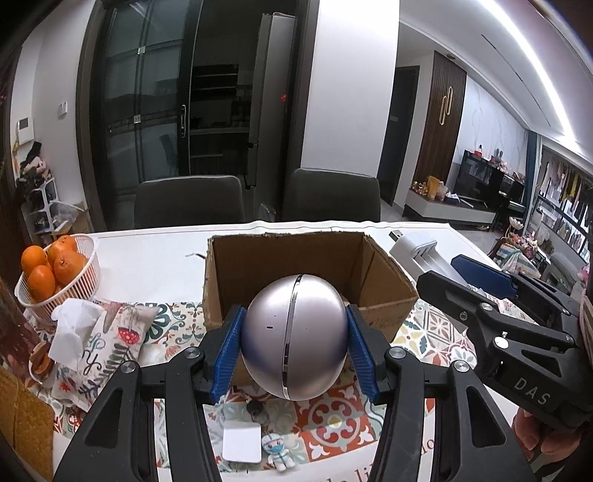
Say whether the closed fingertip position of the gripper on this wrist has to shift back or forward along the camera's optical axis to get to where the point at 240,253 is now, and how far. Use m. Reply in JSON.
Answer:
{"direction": "forward", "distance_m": 0.179}

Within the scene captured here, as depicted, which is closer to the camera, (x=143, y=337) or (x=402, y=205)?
(x=143, y=337)

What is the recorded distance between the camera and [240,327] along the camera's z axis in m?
0.104

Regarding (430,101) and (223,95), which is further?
(223,95)

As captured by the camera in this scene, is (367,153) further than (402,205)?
No

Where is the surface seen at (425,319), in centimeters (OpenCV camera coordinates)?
(26.7, 13.6, 39.3)

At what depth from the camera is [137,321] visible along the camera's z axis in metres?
0.281

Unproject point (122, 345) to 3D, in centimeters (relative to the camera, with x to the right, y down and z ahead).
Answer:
(-24.0, 13.0, 23.1)

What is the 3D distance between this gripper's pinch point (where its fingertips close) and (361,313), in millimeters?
106

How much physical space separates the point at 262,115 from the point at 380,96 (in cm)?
82.0

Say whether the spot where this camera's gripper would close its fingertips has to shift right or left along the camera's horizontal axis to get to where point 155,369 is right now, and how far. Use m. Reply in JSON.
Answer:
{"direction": "left", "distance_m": 0.052}

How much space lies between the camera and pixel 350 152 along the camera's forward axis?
55.23 inches

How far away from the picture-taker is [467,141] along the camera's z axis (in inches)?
87.61

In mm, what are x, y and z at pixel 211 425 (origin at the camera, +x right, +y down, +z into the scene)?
(-104, 218, 211)

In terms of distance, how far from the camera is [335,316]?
0.101m

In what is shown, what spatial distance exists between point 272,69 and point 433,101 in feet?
6.644

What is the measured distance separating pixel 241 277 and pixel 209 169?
3147 mm

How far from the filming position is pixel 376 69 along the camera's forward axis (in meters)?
1.066

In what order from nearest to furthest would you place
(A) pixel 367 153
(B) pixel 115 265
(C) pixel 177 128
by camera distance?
(B) pixel 115 265
(C) pixel 177 128
(A) pixel 367 153

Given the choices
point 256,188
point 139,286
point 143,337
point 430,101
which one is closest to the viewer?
point 143,337

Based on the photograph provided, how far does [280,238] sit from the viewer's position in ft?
1.018

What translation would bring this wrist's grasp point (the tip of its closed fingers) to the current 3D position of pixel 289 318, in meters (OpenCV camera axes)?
(-0.002, -0.006, -0.035)

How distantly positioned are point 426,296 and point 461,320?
0.028 m

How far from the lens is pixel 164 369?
0.220 feet

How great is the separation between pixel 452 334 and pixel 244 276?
415 mm

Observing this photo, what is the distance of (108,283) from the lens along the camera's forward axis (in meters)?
0.376

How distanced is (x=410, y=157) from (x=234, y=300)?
2966 mm
